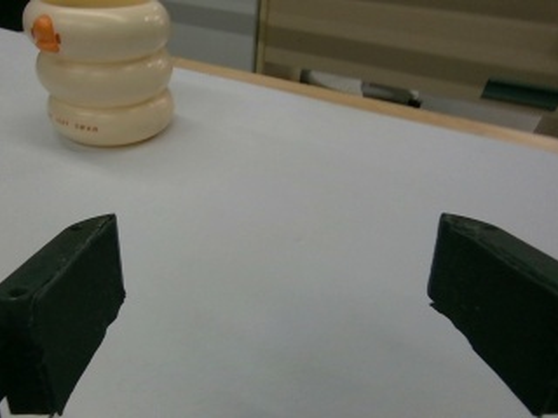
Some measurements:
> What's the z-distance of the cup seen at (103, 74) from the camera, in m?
~0.251 meters
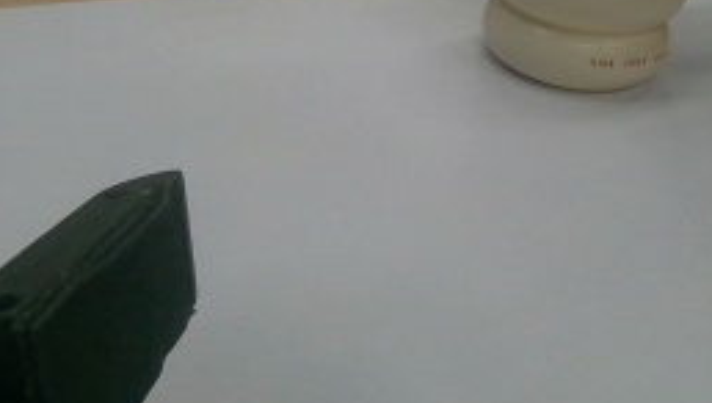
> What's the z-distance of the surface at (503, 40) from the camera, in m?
~0.308 meters
